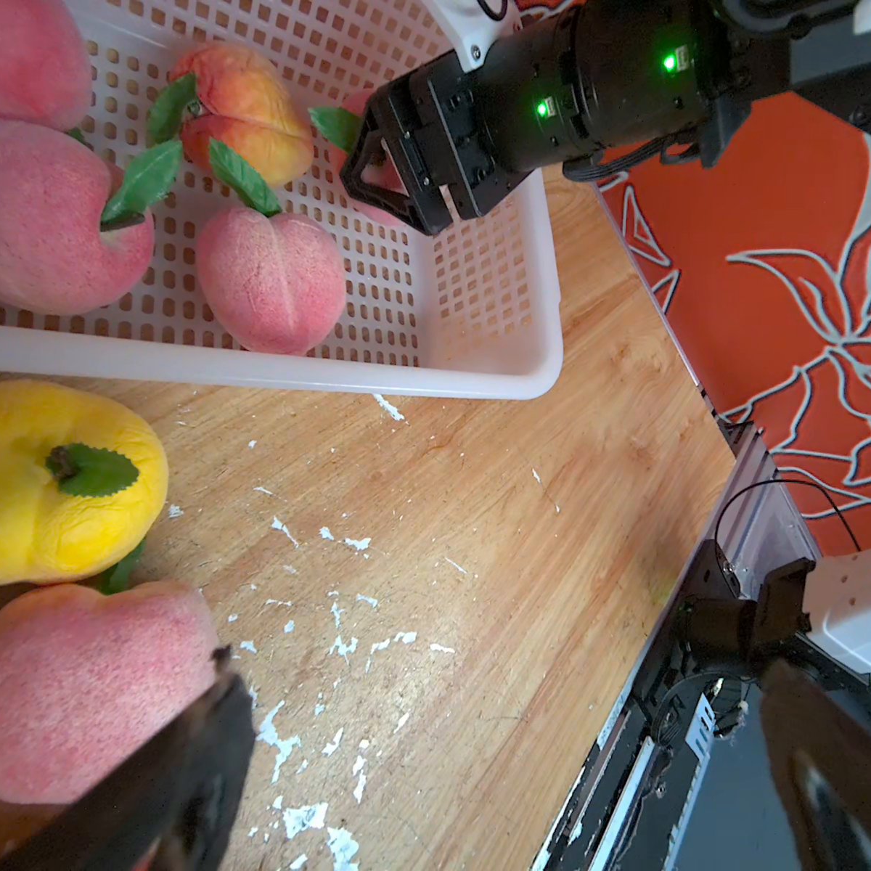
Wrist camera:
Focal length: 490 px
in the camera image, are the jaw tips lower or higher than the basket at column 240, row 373 Lower
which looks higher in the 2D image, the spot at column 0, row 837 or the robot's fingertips The robot's fingertips
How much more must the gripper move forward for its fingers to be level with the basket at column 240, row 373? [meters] About 0.114 meters
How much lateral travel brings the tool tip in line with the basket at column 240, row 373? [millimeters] Left 97 millimeters
